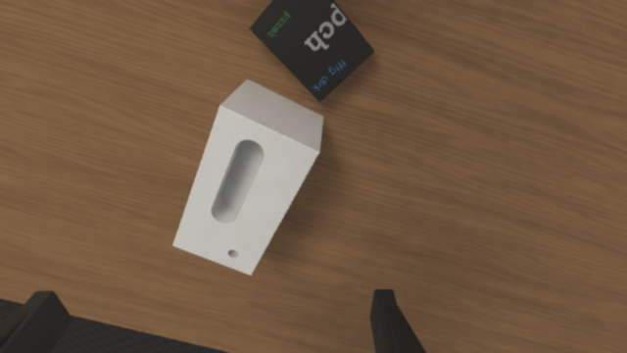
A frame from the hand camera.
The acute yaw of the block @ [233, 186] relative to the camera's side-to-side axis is 64°.
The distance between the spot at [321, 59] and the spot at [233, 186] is 88 mm.
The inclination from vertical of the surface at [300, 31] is 90°.
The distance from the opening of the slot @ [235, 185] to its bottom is 15 mm.
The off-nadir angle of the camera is 31°.
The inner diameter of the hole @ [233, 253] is 7 mm.
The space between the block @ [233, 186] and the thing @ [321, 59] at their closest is 11 mm.
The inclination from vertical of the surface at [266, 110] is 0°.
